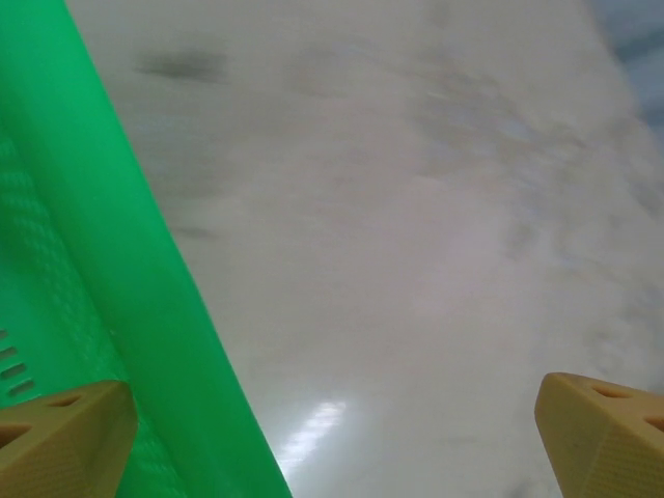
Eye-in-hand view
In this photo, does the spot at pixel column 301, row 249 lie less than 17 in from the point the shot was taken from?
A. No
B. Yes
B
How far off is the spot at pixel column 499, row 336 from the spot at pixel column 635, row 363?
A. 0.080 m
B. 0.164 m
B
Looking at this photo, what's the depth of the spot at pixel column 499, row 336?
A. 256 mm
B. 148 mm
A
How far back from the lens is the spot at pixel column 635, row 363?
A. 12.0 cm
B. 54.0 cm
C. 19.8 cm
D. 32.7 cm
D
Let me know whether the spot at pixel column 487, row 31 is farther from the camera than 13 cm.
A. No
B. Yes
B
